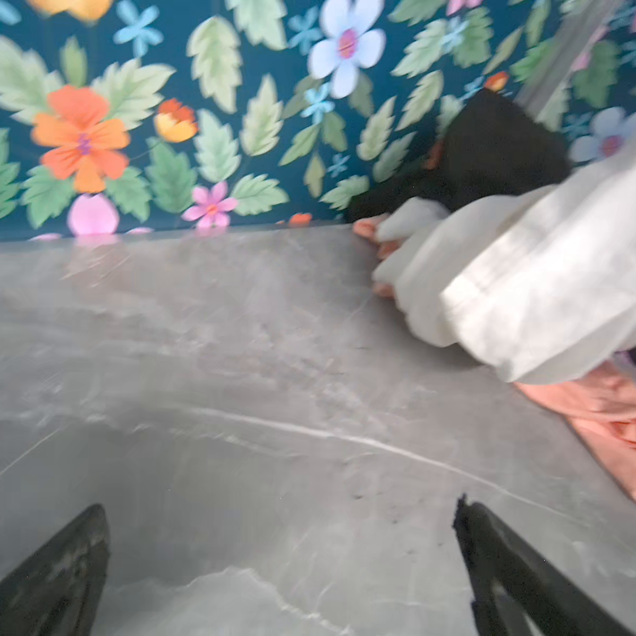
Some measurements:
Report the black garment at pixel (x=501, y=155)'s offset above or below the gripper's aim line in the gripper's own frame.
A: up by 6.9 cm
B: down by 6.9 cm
A
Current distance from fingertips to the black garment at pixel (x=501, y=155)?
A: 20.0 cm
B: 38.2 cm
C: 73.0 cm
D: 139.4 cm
B
